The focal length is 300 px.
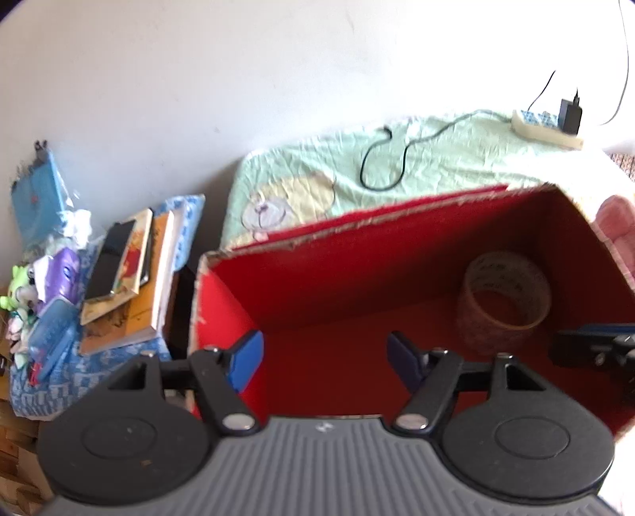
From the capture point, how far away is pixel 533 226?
0.755 feet

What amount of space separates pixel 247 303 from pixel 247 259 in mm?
54

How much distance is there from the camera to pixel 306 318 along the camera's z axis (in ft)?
0.951

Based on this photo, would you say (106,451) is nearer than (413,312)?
Yes

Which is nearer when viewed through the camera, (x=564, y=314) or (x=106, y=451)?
(x=106, y=451)

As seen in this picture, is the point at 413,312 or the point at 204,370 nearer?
the point at 204,370

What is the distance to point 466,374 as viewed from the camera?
0.275 feet

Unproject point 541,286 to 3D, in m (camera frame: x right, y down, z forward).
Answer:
(0.198, 0.018, 0.220)

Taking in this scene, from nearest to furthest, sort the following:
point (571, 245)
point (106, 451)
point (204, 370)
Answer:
point (106, 451) < point (204, 370) < point (571, 245)

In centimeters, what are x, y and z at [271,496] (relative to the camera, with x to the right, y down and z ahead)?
(-1.0, 4.0, 4.0)

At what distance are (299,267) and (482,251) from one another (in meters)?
0.169

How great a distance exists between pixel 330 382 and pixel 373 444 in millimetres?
218

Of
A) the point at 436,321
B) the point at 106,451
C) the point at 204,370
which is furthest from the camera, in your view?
the point at 436,321

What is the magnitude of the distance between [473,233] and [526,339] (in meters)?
0.113

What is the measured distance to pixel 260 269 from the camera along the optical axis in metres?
0.235

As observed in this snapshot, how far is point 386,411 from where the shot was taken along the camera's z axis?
0.765 feet

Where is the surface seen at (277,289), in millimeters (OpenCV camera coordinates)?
(-43, 20, 254)

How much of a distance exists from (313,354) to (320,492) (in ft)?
0.802

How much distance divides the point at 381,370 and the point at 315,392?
2.53 inches

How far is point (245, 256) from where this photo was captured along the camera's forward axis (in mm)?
223

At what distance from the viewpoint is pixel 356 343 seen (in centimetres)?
28.1

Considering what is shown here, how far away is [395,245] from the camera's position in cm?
23.5

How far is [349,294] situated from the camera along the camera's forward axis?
0.272 metres
